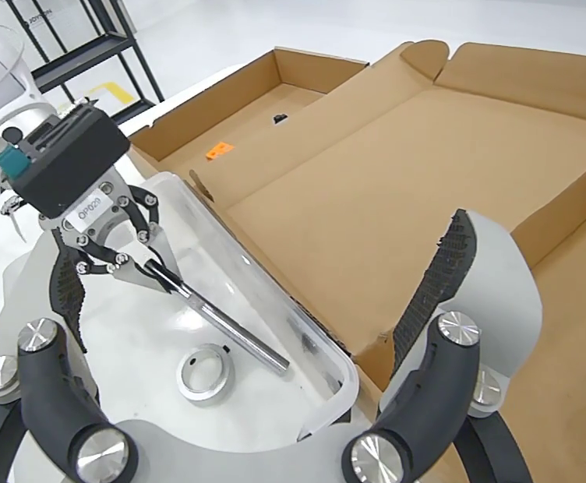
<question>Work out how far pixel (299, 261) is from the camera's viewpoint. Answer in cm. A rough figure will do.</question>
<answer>Around 32 centimetres.</answer>
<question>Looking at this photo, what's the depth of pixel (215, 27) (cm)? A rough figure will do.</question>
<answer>Roughly 321 centimetres.</answer>
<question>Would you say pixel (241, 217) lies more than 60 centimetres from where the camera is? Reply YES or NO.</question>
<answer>NO</answer>
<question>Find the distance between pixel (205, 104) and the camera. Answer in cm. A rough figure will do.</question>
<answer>The depth is 60 centimetres.</answer>
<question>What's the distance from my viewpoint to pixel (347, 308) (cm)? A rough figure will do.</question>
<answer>28 centimetres.</answer>
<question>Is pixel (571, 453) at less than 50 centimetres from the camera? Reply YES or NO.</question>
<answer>YES</answer>
